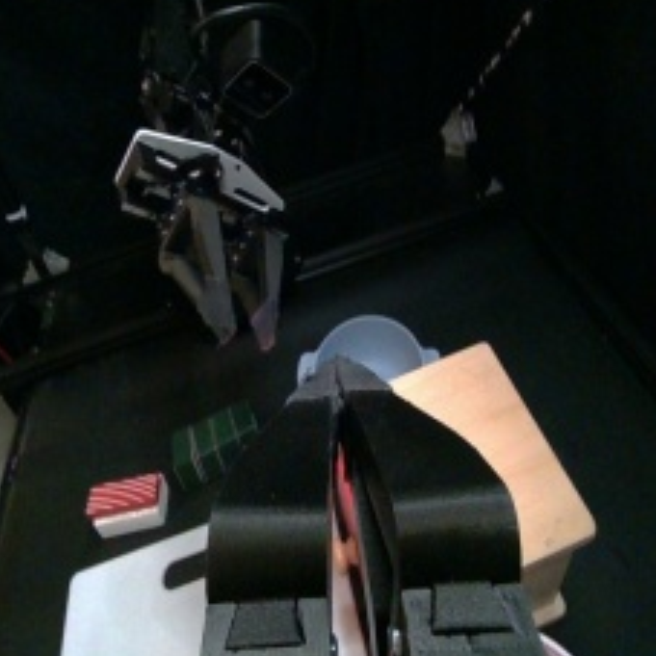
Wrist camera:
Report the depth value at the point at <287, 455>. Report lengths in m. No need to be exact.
Close to 0.09 meters.
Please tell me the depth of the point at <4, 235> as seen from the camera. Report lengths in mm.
About 711 millimeters.
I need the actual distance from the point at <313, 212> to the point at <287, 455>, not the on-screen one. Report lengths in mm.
Somewhere around 702 millimeters.
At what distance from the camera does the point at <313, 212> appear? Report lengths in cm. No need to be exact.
77 centimeters from the camera.
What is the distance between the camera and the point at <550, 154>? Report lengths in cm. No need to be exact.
Somewhere near 60 centimeters.
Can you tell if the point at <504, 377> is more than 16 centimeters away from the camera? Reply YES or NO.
YES
